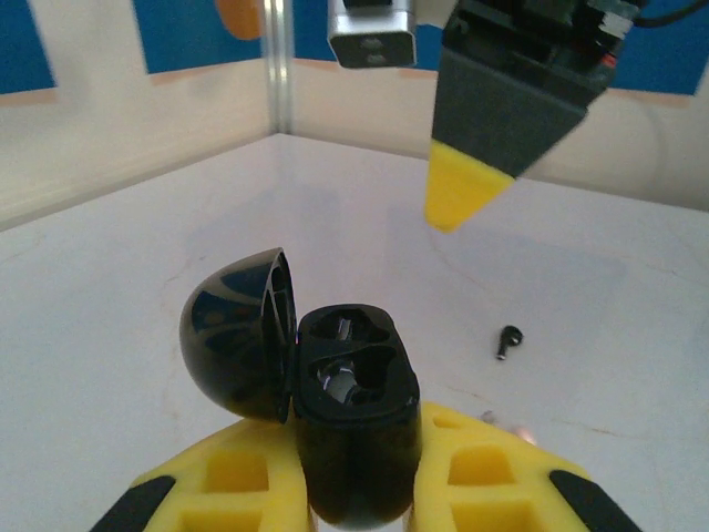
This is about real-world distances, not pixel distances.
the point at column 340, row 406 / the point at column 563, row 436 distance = 0.244m
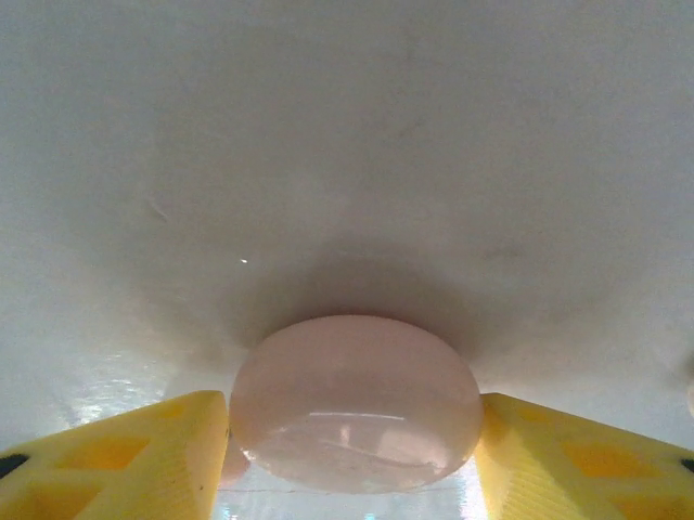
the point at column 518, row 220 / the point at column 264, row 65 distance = 0.042m
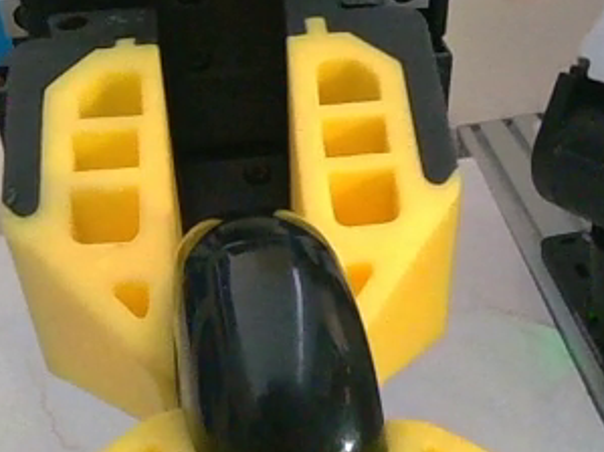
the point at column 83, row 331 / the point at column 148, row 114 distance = 0.038m
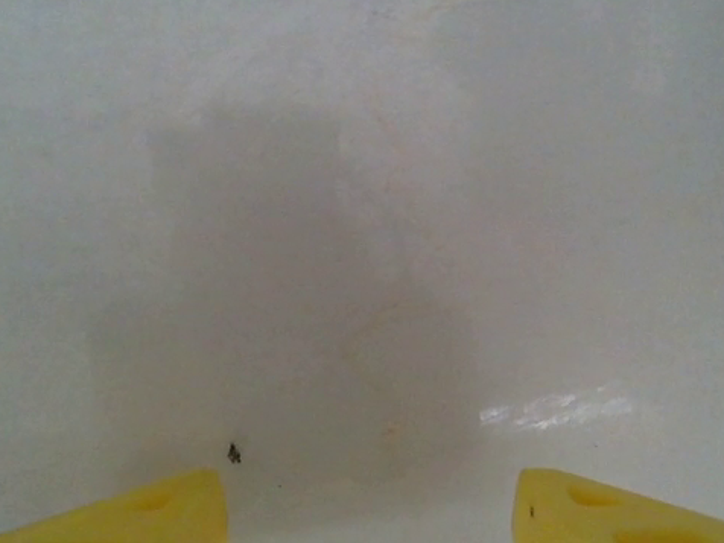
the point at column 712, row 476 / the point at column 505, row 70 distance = 0.096m
